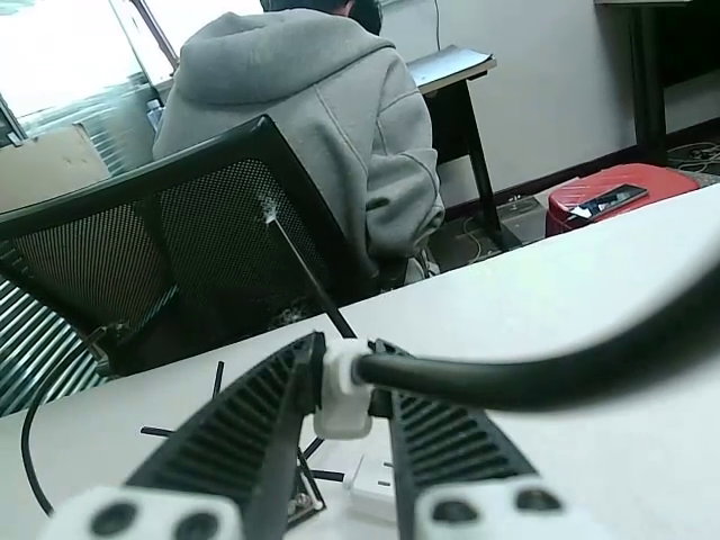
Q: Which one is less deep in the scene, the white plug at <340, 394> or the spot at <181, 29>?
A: the white plug at <340, 394>
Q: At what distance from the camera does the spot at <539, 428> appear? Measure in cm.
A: 28.9 cm
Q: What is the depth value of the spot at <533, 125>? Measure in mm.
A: 1552 mm
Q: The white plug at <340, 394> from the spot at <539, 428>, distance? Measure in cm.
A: 21.2 cm
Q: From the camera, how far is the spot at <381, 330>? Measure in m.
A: 0.418 m
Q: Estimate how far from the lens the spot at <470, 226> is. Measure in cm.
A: 130.1 cm
